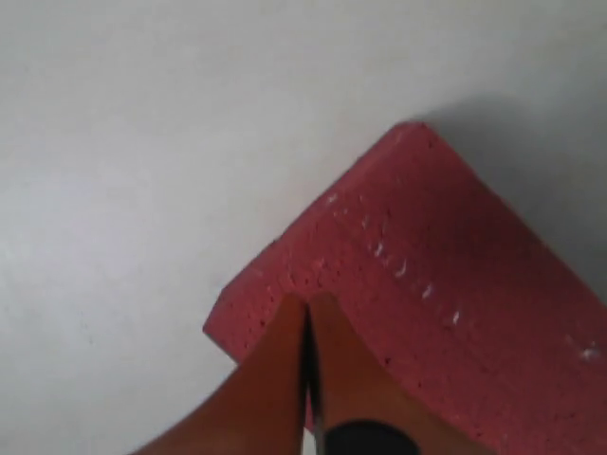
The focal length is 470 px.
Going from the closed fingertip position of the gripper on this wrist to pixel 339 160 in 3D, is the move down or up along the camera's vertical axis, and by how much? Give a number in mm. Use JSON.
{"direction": "up", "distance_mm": 53}

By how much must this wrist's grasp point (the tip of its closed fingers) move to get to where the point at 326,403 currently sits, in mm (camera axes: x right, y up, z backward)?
(2, 2, 49)

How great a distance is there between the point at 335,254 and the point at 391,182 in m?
0.034

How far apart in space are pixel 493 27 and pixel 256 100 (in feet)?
0.367

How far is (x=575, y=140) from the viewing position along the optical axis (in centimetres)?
21.9

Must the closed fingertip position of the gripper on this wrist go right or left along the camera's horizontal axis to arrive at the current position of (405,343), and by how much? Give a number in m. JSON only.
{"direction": "right", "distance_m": 0.037}

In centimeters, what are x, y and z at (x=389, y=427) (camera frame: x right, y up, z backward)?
(1.2, -3.0, -6.3)

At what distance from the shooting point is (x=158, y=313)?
230 millimetres

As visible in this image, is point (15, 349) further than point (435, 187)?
Yes

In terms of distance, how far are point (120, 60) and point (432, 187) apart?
0.150 meters

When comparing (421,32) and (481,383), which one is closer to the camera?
(481,383)

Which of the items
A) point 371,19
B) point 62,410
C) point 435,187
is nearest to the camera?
point 435,187

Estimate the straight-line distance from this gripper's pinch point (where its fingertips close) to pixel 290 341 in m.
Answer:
0.030

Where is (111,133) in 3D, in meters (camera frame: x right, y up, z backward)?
(-0.088, 0.034, -0.219)

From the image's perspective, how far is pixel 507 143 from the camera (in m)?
0.219

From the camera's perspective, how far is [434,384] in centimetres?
17.8

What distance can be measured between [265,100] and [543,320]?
147 mm

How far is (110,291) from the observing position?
22.8cm

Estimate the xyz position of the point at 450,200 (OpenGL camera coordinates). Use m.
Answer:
(0.054, 0.002, -0.170)

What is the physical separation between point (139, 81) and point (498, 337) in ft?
0.611

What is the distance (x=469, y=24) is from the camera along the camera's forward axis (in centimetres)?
21.2

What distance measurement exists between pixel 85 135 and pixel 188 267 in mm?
78

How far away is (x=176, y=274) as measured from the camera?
0.745 ft

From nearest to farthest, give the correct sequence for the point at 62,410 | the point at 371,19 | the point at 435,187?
the point at 435,187, the point at 371,19, the point at 62,410

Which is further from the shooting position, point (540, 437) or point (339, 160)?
point (339, 160)

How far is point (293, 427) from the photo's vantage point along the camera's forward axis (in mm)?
65

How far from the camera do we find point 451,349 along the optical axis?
0.579ft
